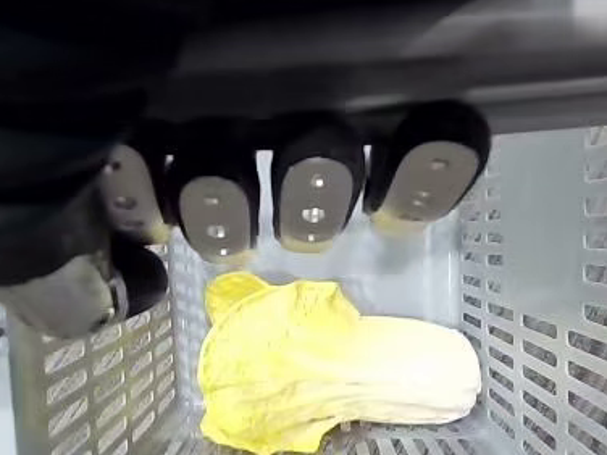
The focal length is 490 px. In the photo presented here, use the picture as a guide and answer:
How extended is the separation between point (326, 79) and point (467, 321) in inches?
13.37

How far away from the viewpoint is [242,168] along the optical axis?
3.42 inches

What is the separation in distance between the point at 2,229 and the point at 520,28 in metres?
0.071

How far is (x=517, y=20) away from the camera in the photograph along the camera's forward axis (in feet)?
0.228

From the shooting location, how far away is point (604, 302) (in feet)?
0.739

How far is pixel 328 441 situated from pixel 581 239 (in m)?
0.183

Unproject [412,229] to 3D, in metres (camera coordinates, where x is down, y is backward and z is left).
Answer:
(0.001, -0.110, -0.023)

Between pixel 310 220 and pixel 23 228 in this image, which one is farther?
pixel 310 220

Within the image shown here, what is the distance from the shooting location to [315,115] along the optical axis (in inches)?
3.25

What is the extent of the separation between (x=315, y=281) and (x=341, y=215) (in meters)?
0.274

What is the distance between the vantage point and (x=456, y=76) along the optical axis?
0.242ft

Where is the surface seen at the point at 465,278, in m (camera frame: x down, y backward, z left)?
(0.039, -0.382, -0.118)

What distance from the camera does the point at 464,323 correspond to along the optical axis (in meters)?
0.381

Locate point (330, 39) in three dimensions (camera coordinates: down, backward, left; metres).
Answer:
(-0.025, -0.069, -0.003)

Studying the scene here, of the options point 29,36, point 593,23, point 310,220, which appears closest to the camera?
point 29,36

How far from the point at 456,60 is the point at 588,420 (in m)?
0.222

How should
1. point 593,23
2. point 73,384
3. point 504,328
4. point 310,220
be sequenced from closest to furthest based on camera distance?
point 593,23
point 310,220
point 73,384
point 504,328

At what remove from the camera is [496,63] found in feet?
0.236

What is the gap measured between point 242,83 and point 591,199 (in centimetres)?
21.1

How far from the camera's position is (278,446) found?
30.3 centimetres

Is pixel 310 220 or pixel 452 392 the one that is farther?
pixel 452 392

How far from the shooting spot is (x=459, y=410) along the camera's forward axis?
0.340 m
